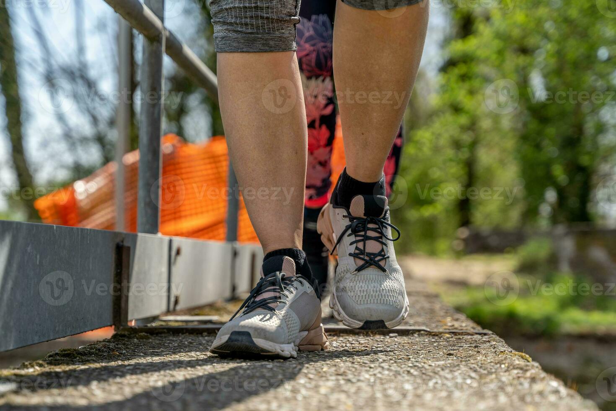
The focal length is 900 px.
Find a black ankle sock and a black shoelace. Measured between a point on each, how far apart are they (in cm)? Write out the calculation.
Black ankle sock: at (298, 264), depth: about 110.8 cm
Black shoelace: at (268, 287), depth: about 106.4 cm
Gap in the image plane: about 4.3 cm
Depth gap = 110.8 - 106.4 = 4.4 cm
Total distance = sqrt(gap in the image plane^2 + depth gap^2) = sqrt(4.3^2 + 4.4^2) = 6.2 cm
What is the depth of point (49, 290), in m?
0.992
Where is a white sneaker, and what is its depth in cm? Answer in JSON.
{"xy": [364, 264], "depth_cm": 114.8}
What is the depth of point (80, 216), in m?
2.327
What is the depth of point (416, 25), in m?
1.109
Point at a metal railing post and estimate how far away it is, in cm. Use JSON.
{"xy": [122, 115], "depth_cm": 289.8}
